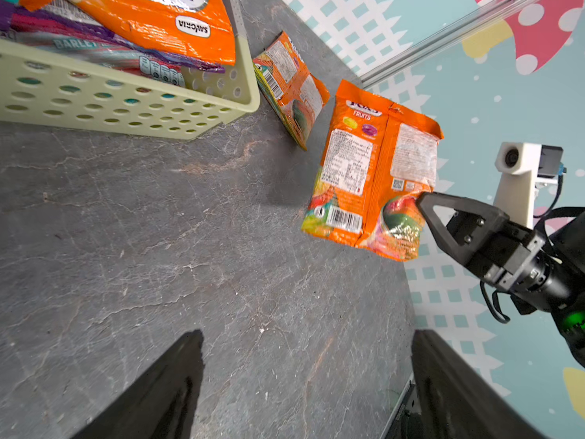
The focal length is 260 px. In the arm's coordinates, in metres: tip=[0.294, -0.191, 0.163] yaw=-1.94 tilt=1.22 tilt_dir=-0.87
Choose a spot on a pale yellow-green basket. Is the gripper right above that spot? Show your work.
Pale yellow-green basket: at (10, 68)
Where the gripper would land: (124, 351)
Error right in the picture ~ -0.103 m
Error up in the picture ~ 0.099 m
Picture right, in the arm's axes = (cos(yaw), sin(yaw)) = (cos(-1.94), sin(-1.94)) = (-0.361, -0.933)
Picture up, in the arm's axes = (-sin(yaw), cos(yaw)) = (0.933, -0.361)
Move = error right * picture right + error up * picture up = -0.103 * (-0.361, -0.933) + 0.099 * (0.933, -0.361) = (0.130, 0.060) m
New position = tip + move = (0.294, -0.191) + (0.130, 0.060) = (0.424, -0.131) m
Distance to move = sqrt(0.130**2 + 0.060**2) = 0.143 m
Lined up (within 0.02 m)? 0.143 >= 0.02, so no
